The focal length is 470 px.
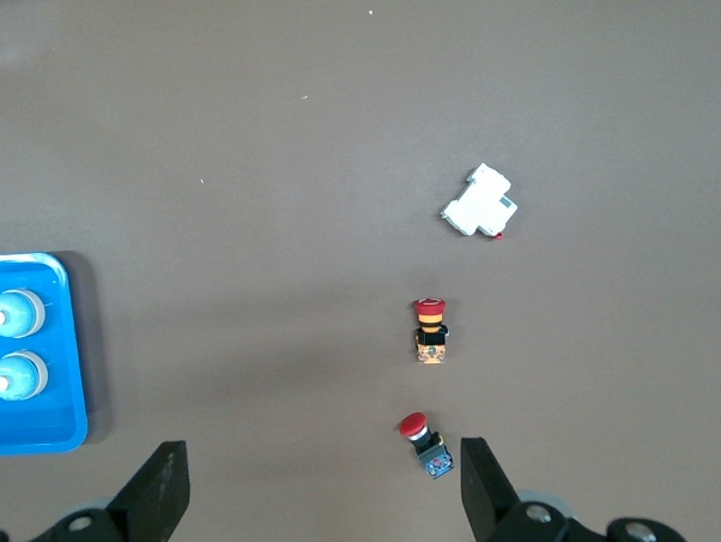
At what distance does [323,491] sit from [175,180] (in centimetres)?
45.3

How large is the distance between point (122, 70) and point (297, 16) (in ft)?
0.75

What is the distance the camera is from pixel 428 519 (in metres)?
0.61

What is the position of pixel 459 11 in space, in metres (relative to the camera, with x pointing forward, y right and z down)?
(0.556, 0.118, -0.310)

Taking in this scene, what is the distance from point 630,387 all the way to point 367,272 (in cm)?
36.7

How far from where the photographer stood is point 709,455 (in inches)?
23.29

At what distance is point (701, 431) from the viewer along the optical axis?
589 millimetres

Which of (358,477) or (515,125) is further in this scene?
(358,477)

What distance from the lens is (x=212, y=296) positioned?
60.0cm

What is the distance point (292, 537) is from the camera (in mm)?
625

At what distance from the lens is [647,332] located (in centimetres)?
58.1

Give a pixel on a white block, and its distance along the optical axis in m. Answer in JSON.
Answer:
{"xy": [483, 203], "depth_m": 0.542}

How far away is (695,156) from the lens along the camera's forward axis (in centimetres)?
56.0

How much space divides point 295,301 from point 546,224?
1.080 feet

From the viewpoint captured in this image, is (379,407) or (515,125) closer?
(515,125)

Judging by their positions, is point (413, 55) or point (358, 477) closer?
point (413, 55)

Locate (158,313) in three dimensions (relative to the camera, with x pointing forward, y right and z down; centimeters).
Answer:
(60.4, -26.6, 5.6)

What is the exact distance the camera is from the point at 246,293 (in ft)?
1.96
